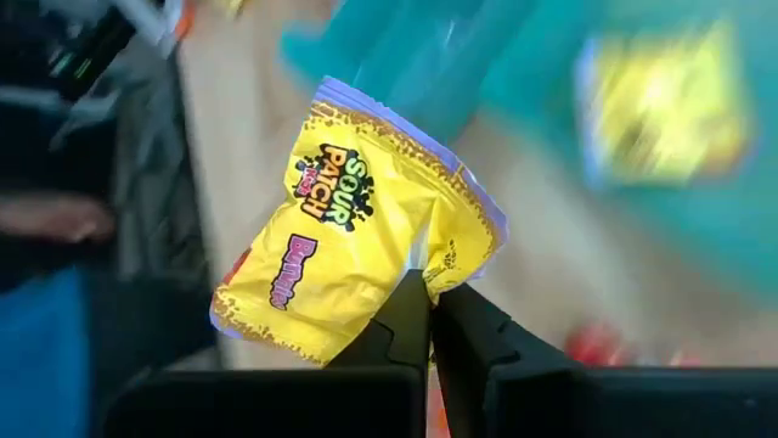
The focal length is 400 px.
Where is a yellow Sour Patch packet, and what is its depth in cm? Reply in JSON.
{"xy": [353, 231], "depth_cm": 10.7}
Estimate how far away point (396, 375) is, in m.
0.04
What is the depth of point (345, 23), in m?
0.31
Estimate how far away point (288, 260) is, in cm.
11.0
